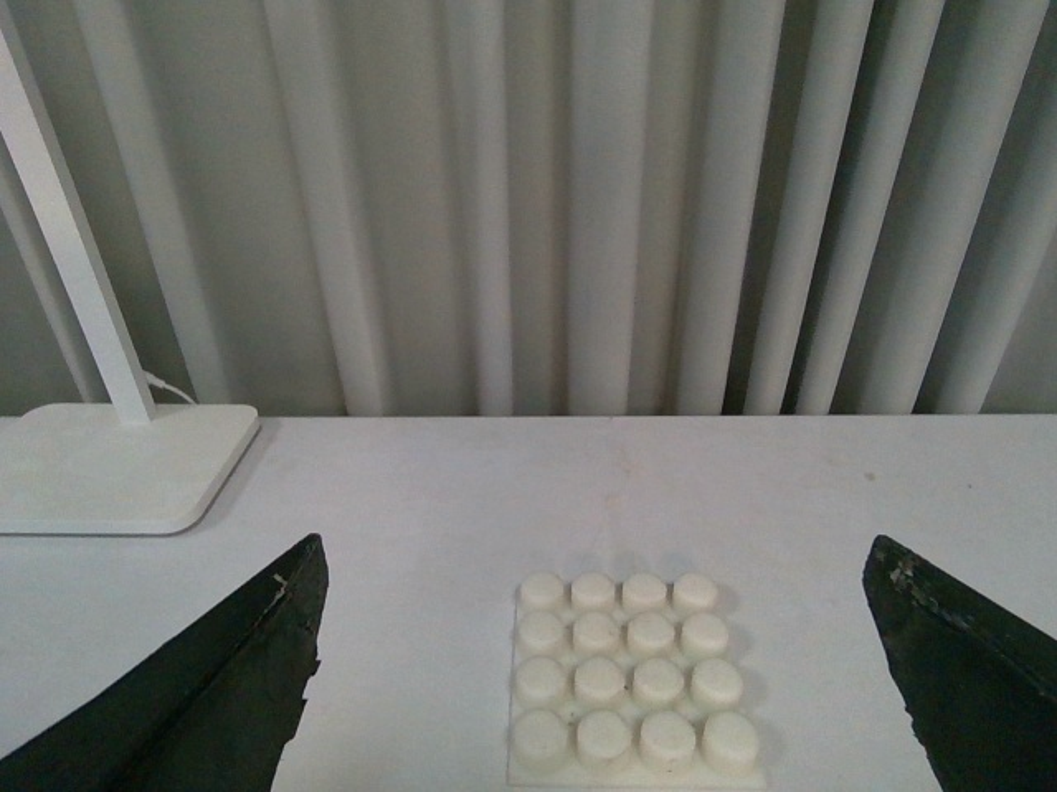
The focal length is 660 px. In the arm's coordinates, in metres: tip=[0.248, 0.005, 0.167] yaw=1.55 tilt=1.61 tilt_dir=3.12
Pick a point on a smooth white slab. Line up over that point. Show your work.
Smooth white slab: at (435, 512)
Where the gripper would land: below the picture
Error right in the picture: about -0.082 m
Error up in the picture: about 0.318 m
Picture right, in the arm's axes = (cos(yaw), sin(yaw)) = (cos(1.55), sin(1.55)) = (0.021, 1.000)
Picture up, in the arm's axes = (-sin(yaw), cos(yaw)) = (-1.000, 0.021)
Move = error right * picture right + error up * picture up = -0.082 * (0.021, 1.000) + 0.318 * (-1.000, 0.021) = (-0.320, -0.075) m
Goal = tip + move = (0.248, 0.005) + (-0.320, -0.075) = (-0.072, -0.070) m
Length of the move = sqrt((-0.320)^2 + (-0.075)^2) = 0.329 m
Lined up already (within 0.02 m)? 0.329 >= 0.02, so no
